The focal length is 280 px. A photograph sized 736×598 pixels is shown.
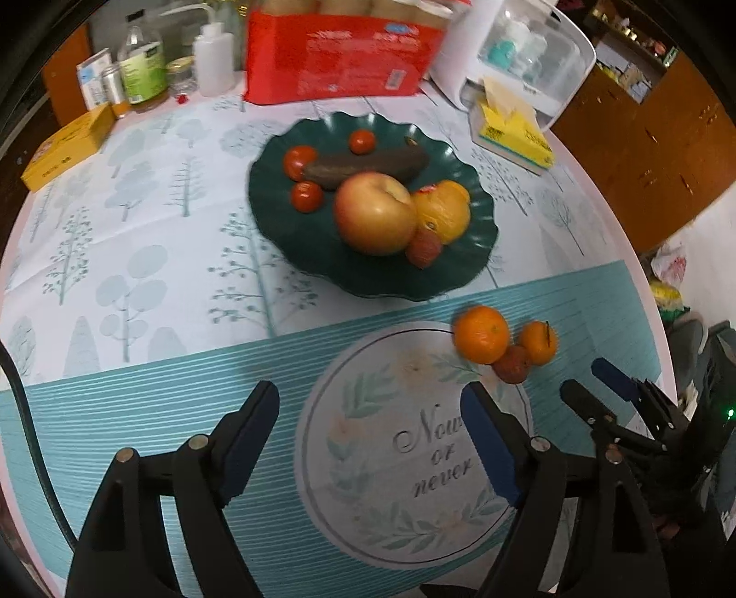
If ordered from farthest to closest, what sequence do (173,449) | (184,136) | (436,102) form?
(436,102) → (184,136) → (173,449)

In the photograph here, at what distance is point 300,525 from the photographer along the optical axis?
151mm

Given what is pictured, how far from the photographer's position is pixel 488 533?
6.64 inches

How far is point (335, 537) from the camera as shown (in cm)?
15.2

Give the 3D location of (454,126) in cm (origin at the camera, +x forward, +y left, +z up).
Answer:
(35.8, -13.8, 29.1)

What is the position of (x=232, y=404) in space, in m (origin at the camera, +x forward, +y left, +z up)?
(0.172, 0.092, -0.064)

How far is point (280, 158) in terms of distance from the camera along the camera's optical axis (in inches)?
9.37

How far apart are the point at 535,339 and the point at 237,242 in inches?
10.46

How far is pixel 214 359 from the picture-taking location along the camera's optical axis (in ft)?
0.59

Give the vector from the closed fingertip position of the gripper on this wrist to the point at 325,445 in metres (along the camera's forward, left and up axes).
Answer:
(0.046, 0.028, -0.056)

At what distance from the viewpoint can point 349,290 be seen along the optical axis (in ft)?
0.63

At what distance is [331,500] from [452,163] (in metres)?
0.35

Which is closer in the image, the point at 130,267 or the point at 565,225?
the point at 130,267

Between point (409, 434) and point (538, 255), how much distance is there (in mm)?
254

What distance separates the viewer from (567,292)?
0.28 meters

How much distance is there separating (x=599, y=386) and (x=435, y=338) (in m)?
0.23

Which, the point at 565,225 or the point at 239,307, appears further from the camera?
the point at 565,225

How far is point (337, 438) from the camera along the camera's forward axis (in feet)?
0.59

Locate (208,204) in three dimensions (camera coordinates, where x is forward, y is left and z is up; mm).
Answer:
(223, 148, 101)

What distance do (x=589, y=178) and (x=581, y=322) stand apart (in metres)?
0.45

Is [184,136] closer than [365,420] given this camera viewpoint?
No

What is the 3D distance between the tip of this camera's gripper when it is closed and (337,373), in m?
0.07

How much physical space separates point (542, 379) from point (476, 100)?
17.49 inches

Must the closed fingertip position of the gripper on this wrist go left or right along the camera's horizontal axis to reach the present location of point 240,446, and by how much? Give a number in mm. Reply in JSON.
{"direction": "left", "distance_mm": 39}

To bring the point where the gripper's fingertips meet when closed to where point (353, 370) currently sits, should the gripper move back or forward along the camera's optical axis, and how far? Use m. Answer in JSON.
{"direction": "forward", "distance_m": 0.069}

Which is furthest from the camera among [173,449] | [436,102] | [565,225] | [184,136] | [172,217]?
[436,102]

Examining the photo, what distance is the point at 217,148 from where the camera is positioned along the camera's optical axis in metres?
0.25
